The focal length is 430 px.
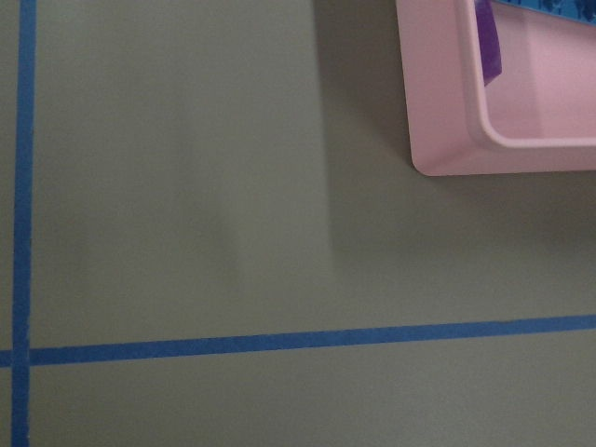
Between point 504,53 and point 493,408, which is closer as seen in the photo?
point 493,408

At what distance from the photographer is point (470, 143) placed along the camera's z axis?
0.214 m

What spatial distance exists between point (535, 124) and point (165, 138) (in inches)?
10.15

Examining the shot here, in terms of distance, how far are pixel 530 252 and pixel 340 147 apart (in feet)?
0.498

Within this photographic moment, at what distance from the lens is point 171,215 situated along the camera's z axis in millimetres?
273

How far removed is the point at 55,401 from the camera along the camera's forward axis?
9.98 inches

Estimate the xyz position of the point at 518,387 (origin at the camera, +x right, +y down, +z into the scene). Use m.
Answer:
(0.148, 0.109, 0.291)

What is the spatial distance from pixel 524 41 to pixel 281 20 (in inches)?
7.04

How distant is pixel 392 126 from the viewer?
0.979 ft

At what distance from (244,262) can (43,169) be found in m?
0.136

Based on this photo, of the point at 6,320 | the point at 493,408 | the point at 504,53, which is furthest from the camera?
the point at 504,53

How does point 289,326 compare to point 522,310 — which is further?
point 522,310

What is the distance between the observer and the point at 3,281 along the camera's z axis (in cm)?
25.7

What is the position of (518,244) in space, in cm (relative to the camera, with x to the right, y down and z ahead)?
(15.3, 1.3, 30.1)

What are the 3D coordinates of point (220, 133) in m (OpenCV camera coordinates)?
(-0.051, -0.060, 0.283)

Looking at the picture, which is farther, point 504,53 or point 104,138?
point 504,53

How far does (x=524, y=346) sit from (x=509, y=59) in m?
0.204

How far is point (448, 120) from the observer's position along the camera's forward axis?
232 mm

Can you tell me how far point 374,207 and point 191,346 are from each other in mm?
148

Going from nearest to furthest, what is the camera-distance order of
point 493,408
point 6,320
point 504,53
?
1. point 6,320
2. point 493,408
3. point 504,53

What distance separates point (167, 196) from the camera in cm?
27.4

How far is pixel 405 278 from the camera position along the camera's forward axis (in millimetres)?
288

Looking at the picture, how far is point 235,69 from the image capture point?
0.288 meters
